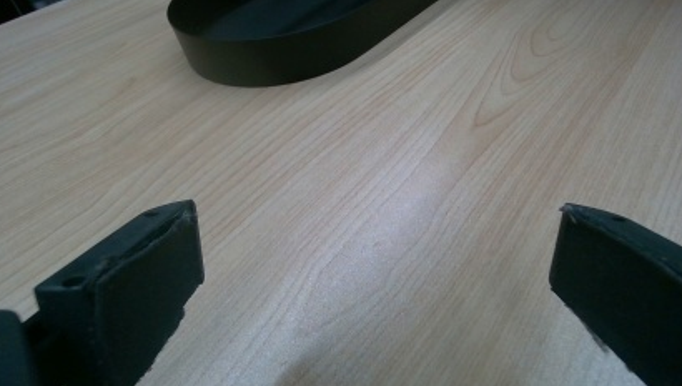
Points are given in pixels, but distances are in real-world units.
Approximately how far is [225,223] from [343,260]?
0.06 meters

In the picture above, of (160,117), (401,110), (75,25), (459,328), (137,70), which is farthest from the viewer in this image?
(75,25)

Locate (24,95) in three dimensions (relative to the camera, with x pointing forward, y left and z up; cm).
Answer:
(25.9, 22.9, 7.0)

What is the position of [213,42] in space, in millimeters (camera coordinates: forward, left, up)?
(211, 74, 88)

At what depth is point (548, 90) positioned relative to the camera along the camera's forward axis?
19.0 centimetres

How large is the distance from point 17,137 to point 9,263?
0.354 feet

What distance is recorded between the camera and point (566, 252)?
0.273 feet

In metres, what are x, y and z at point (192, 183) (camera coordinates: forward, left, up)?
(0.179, 0.074, 0.005)

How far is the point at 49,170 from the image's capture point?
0.657ft

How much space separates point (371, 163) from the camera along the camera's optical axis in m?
0.17

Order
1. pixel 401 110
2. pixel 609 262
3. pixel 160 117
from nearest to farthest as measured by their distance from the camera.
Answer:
pixel 609 262 < pixel 401 110 < pixel 160 117

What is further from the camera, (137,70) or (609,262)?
(137,70)

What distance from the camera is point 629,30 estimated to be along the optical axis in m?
0.22

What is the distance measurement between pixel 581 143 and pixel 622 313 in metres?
0.12

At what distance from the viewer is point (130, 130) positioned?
21.5 centimetres

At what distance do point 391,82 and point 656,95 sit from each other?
0.13m

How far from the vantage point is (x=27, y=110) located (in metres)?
0.24

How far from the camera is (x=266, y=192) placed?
0.17 meters

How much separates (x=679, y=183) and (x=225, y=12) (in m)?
0.31

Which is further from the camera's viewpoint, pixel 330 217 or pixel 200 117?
pixel 200 117

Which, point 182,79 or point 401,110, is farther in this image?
point 182,79

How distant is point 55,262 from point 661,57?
1.054ft

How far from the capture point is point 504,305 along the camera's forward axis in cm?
12.3
